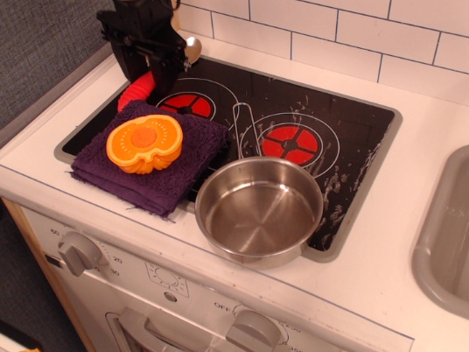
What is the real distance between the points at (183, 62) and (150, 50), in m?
0.04
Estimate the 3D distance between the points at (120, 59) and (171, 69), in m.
0.06
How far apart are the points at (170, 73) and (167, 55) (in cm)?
3.2
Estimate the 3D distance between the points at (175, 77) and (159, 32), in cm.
5.7
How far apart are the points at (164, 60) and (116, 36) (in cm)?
6.0
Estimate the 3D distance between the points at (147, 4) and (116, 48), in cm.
6.5
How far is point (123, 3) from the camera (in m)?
0.47
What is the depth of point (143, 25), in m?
0.48
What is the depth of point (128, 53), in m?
0.52
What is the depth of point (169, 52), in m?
0.49
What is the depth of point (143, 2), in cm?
46.6
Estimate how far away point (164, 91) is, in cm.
52.4
